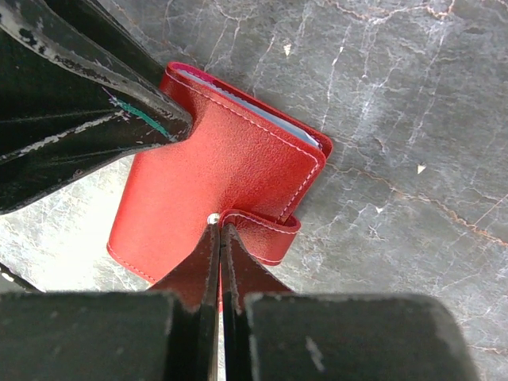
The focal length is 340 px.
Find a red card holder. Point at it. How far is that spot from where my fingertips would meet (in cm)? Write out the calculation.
Where the fingertips would meet: at (220, 230), depth ≈ 15.0 cm
Red card holder: at (239, 172), depth ≈ 14.5 cm
Forward = object depth - fingertip depth = 14.5 - 15.0 = -0.5 cm
Right of the fingertips ≈ 0.8 cm
Down from the fingertips ≈ -2.5 cm
Total distance = √(forward² + right² + down²) = √((-0.5)² + 0.8² + (-2.5)²) = 2.7 cm
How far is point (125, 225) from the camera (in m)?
0.17
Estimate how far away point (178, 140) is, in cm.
13.9
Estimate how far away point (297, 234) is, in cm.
16.7
